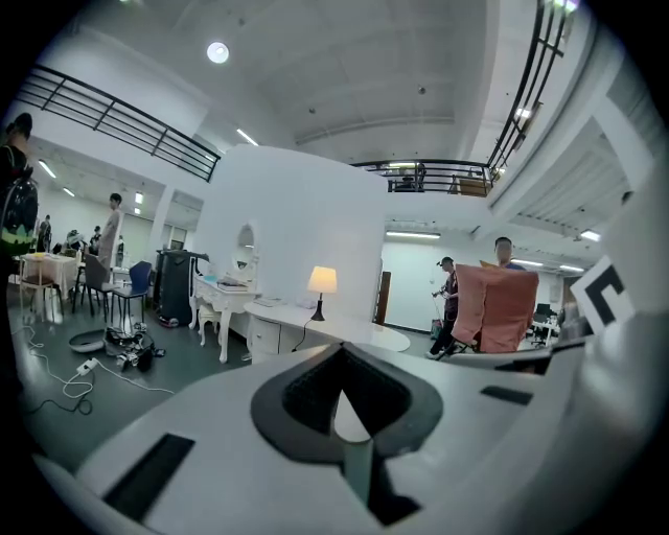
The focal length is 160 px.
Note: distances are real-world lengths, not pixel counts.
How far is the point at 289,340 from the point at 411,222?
363.2 cm

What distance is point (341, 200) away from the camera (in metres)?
1.49

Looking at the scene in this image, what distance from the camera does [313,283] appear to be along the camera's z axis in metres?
1.02

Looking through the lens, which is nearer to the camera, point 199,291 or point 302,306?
point 302,306

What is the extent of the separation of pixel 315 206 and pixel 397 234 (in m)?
2.57

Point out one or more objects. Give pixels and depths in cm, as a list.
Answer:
- lamp (321, 280): 101.6 cm

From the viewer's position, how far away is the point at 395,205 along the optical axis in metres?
2.82

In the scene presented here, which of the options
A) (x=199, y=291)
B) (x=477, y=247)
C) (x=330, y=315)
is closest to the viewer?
(x=330, y=315)

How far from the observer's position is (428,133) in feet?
12.39

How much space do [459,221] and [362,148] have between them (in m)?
4.66

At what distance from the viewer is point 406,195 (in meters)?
2.73

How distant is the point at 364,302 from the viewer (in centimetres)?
129.9

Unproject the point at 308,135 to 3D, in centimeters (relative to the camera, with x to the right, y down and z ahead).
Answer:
(-108.8, -501.7, 496.2)

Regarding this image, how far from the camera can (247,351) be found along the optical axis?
64.78 inches

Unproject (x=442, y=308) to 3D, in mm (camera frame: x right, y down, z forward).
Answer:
(2568, 1031, 3388)

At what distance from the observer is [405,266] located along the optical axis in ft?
12.65

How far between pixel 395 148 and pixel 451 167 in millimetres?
3135
